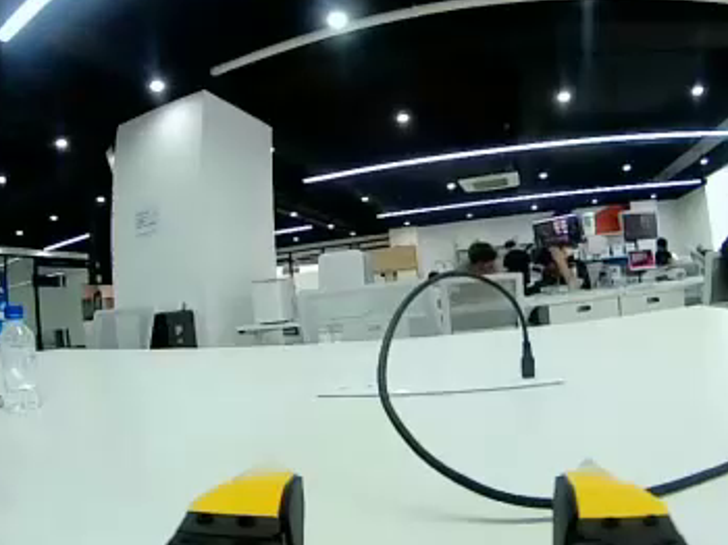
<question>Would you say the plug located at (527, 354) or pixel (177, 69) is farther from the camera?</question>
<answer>pixel (177, 69)</answer>
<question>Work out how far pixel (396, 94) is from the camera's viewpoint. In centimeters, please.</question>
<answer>approx. 402 centimeters</answer>
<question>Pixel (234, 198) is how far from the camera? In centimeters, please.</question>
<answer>approx. 324 centimeters</answer>
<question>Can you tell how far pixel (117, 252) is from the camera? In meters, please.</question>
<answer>approx. 3.12 meters</answer>
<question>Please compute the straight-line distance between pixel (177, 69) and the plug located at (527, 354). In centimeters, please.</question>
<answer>approx. 362 centimeters</answer>
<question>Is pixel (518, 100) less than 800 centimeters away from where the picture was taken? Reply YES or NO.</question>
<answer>YES</answer>
